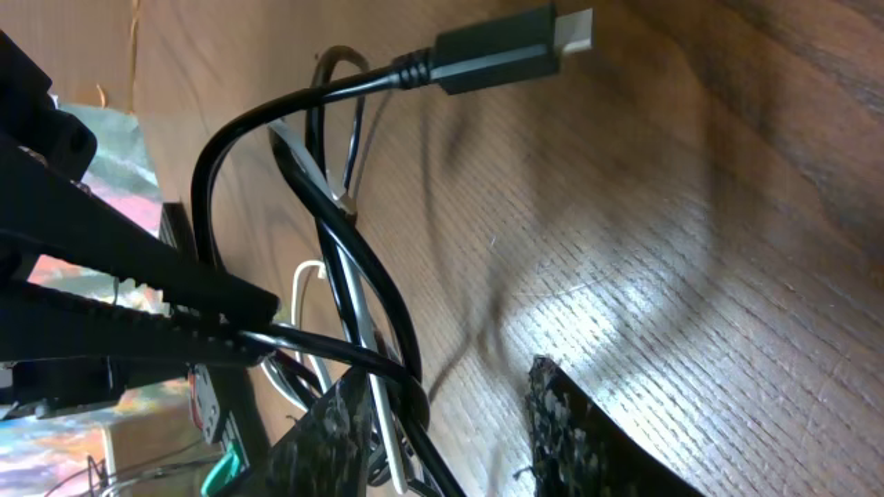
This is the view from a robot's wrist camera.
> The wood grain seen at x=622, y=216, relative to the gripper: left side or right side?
Confirmed: right.
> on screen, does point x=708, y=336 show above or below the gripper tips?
In the photo, point x=708, y=336 is above the gripper tips.
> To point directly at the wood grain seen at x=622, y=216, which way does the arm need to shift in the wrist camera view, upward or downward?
Needs to go up.
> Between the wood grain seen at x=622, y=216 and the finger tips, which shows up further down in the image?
In the image, the finger tips appear further down.
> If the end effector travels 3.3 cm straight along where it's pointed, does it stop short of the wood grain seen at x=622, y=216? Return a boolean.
true
